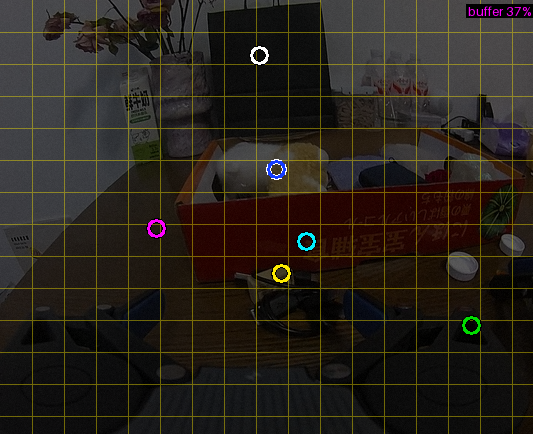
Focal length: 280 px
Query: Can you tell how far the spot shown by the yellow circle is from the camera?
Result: 19.4 centimeters
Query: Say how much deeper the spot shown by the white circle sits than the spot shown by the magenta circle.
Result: 21.2 centimeters
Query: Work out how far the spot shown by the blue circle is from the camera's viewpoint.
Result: 27.1 centimeters
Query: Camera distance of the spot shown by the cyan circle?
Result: 20.3 centimeters
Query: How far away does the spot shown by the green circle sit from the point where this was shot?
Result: 7.6 centimeters
